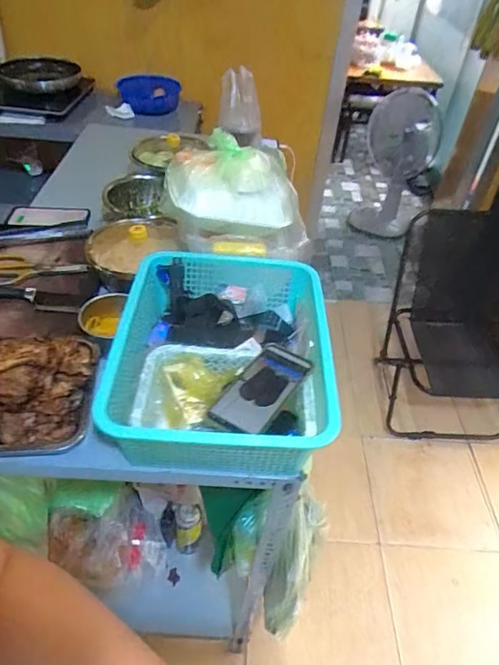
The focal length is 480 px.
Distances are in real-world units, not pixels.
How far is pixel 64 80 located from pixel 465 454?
190.6 centimetres

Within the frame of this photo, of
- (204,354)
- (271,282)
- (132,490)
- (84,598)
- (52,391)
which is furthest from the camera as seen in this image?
(132,490)

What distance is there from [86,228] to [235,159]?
0.328m

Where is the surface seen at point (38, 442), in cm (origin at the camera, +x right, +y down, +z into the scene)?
(-28.9, 15.0, 66.2)

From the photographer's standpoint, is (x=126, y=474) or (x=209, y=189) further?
(x=209, y=189)

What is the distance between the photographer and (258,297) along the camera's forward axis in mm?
856

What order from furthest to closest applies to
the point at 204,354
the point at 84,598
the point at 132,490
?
the point at 132,490 > the point at 204,354 > the point at 84,598

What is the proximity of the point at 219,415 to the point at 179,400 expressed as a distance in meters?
0.070

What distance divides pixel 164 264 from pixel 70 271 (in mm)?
213

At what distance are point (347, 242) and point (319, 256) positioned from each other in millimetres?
271

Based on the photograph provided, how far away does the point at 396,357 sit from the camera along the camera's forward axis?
1.940 metres

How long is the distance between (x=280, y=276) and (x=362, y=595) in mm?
979

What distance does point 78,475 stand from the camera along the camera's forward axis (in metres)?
0.660

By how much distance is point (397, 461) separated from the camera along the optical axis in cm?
169.1

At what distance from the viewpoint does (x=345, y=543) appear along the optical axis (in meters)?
1.443

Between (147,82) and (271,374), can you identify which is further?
(147,82)

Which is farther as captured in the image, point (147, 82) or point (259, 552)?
point (147, 82)

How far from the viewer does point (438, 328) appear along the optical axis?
195.5cm

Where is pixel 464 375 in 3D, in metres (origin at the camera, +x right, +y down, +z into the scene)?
(0.850, 0.171, 1.915)

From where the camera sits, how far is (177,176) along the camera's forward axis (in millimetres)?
902

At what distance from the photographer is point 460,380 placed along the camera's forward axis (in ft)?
6.289

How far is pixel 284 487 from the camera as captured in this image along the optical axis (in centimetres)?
66.7

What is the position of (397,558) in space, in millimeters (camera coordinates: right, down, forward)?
(437, 668, 1435)
